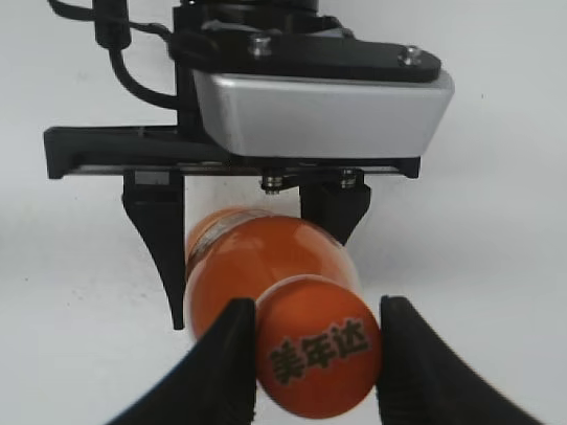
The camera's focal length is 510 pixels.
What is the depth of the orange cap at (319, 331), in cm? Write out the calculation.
Actual size ≈ 3.0 cm
Endpoints: (319, 278), (319, 418)
Size in the image = 418 − 278 = 140 px
Depth = focal length × actual size ÷ size in the image = 510 × 3.0 ÷ 140 = 10.9 cm
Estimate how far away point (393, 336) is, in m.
0.099
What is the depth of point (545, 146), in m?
0.389
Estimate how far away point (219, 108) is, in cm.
14.7
